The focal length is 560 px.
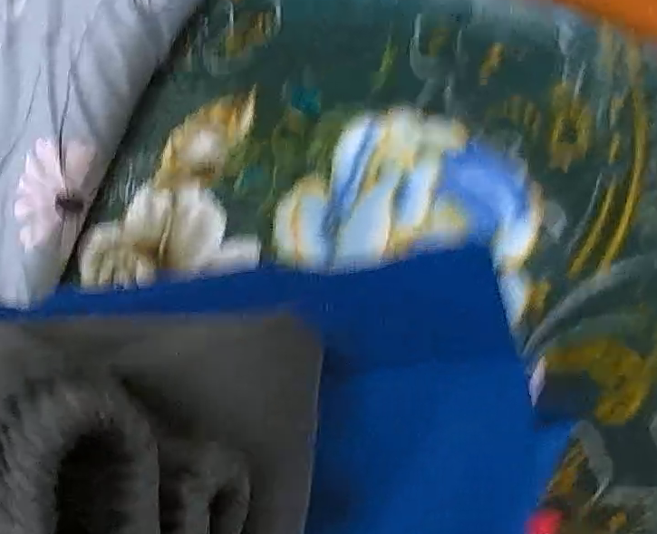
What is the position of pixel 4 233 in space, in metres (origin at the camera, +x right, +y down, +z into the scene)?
(-0.346, -0.053, 0.538)

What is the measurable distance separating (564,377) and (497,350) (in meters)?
0.154

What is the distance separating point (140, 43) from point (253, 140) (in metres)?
0.178

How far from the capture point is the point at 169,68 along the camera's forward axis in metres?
0.565

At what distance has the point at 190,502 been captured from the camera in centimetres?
11.5

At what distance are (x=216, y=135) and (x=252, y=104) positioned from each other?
4.6cm

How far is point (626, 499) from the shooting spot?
261mm

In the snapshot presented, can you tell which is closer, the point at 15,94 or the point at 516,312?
the point at 516,312

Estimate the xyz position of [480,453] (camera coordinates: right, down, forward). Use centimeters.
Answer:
(4.8, 5.3, 15.9)

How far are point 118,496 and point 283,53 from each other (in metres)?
0.451

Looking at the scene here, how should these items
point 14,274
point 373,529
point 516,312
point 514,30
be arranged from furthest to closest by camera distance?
point 14,274
point 514,30
point 516,312
point 373,529

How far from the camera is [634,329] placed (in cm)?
28.7

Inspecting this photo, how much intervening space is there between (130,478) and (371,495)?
0.083 metres

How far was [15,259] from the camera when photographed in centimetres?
52.8

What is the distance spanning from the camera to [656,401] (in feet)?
0.885

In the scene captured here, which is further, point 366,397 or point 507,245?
point 507,245

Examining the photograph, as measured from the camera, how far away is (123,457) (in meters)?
0.111

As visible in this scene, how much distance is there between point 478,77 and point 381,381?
0.930ft

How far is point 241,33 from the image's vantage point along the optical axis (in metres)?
0.521

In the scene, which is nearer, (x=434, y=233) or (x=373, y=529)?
(x=373, y=529)

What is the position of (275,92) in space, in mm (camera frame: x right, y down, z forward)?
(-38, -155, 477)

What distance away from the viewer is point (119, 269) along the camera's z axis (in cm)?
53.0

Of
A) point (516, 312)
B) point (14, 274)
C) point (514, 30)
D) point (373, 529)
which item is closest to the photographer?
point (373, 529)
